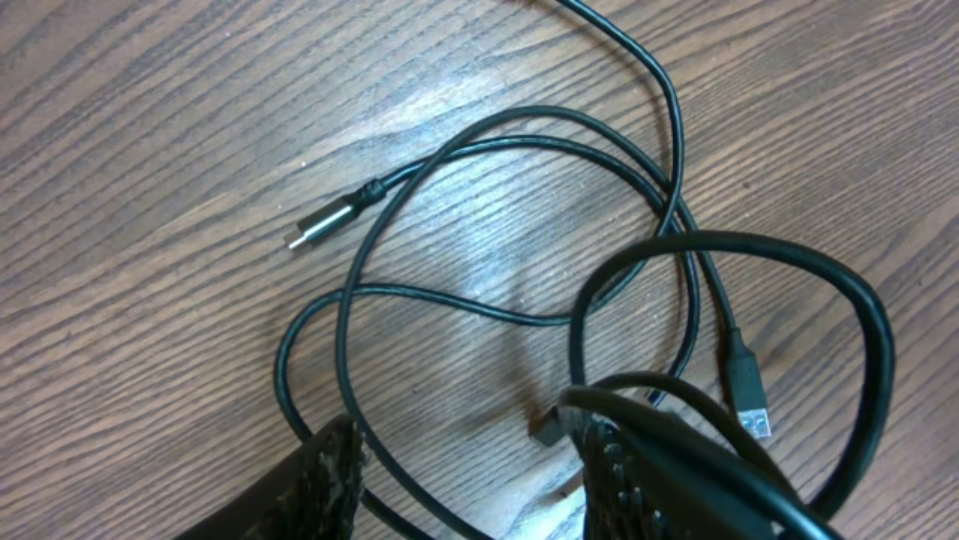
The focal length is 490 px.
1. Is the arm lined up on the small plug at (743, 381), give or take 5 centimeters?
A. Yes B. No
B. No
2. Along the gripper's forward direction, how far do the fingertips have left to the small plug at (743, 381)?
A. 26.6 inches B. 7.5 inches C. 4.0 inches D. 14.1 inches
C. 4.0 inches
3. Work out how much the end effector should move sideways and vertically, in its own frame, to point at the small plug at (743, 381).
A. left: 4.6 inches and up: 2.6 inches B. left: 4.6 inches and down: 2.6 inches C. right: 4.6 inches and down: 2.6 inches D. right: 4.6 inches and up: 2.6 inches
C. right: 4.6 inches and down: 2.6 inches
